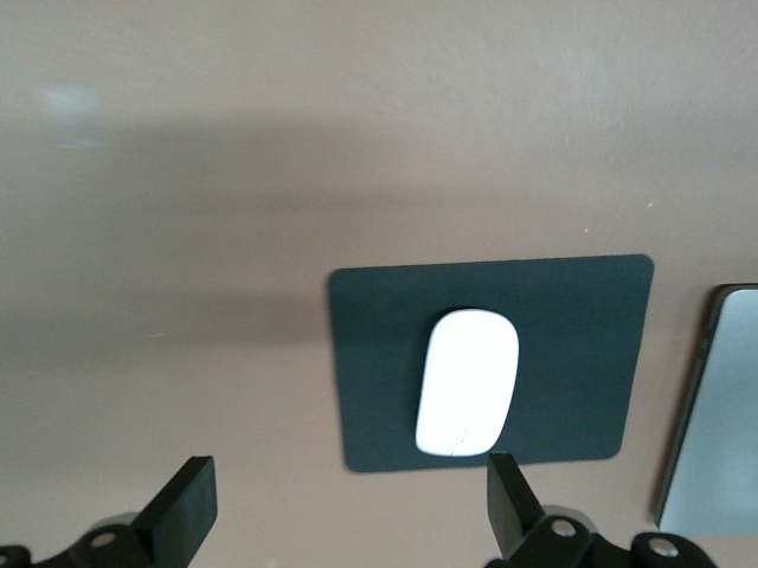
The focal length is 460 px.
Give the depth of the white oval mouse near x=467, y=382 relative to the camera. Approximately 29.3 cm.
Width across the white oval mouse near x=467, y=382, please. That'd be about 5.9 cm.
